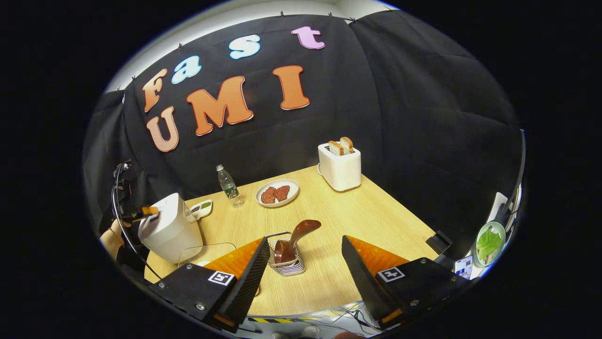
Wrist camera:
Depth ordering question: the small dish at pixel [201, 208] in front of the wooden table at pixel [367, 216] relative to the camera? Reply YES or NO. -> NO
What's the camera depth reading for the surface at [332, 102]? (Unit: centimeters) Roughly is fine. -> Roughly 76 cm.
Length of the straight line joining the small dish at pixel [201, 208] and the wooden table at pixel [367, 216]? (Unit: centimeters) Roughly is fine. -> It comes to 81 cm.
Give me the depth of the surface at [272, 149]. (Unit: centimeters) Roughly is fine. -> About 83 cm.
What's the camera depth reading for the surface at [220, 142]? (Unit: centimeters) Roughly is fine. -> The depth is 75 cm.
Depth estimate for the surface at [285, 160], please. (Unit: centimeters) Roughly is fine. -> About 87 cm.
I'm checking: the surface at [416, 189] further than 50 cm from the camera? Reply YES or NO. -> YES
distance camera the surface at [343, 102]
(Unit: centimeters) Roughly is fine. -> 77 cm, roughly.
